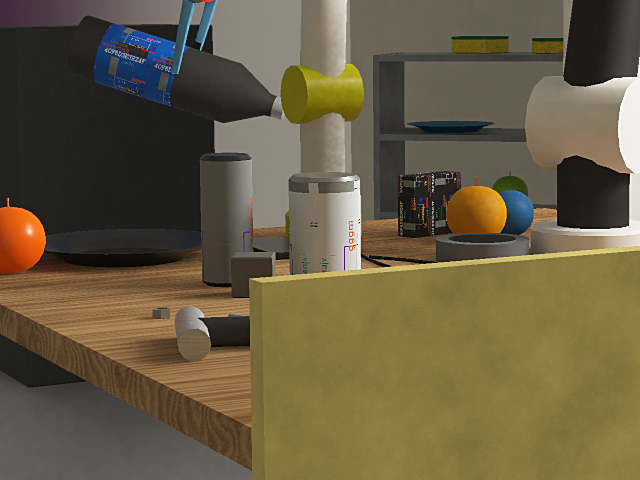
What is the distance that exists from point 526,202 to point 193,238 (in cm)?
41.1

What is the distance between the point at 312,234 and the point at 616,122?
36.6 centimetres

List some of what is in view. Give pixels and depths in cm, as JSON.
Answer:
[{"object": "plate", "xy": [123, 245], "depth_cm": 210.8}, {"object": "box", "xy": [425, 202], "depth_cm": 220.1}]

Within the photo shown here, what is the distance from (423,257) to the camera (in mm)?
2025

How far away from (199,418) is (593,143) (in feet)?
2.641

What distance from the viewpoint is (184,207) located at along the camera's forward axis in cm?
472.0

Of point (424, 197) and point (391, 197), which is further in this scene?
point (391, 197)

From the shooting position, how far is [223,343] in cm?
149.0

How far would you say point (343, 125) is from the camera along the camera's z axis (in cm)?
217.1

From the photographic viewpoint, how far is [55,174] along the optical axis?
4.551 metres

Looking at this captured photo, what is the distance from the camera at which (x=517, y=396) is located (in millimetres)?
1248

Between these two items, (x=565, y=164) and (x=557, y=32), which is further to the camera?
(x=557, y=32)

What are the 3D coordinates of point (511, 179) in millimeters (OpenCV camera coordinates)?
(413, -130, 3852)

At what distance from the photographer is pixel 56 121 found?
4.537m

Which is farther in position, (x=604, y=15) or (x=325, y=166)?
(x=325, y=166)

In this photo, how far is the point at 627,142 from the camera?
1.951m

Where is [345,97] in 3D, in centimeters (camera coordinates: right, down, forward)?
(3.1, -17.1, 215.0)

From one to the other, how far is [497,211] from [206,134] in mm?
2663
